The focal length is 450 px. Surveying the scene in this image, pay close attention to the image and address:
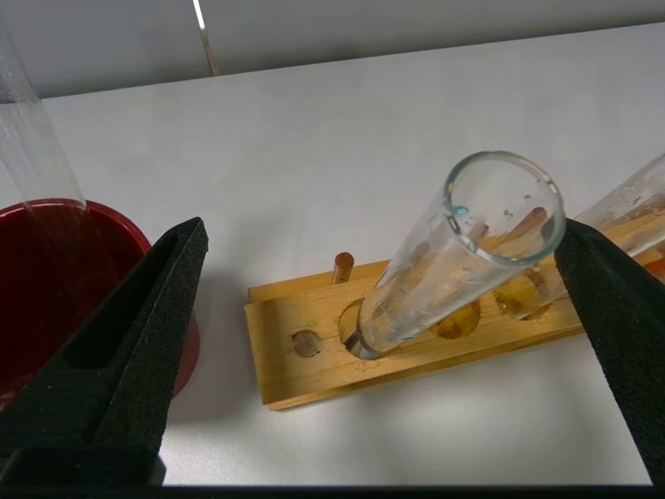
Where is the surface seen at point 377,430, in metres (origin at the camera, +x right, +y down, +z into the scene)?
(0.023, 0.092, 0.228)

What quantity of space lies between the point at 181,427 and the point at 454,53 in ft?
1.007

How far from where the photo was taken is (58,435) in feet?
0.211

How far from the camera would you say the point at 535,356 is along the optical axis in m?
0.246

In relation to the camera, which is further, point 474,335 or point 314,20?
point 314,20

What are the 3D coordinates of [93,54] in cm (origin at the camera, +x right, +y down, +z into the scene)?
(-14.8, -12.1, 27.8)

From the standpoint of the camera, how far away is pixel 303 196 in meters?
0.277

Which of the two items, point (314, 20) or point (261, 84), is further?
point (261, 84)

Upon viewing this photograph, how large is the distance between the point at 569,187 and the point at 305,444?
22.7 cm

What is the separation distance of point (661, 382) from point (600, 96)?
0.309 m

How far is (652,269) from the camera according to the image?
0.175 m

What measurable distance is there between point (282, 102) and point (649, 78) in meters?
0.277

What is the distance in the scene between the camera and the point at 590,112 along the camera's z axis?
0.313m

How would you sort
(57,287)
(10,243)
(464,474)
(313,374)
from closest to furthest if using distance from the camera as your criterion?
(313,374), (10,243), (57,287), (464,474)

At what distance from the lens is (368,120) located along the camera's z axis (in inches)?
11.85

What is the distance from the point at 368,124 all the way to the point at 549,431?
0.698 feet

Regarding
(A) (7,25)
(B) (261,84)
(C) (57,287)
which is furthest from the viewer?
(B) (261,84)

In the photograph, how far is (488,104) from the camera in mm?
311

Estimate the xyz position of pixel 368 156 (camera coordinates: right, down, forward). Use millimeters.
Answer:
(24, -60, 290)

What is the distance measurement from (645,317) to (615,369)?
0.053ft

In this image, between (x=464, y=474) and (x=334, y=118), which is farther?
(x=334, y=118)

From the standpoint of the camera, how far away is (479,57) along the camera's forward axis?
32.8 centimetres

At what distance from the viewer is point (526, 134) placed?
11.91 inches
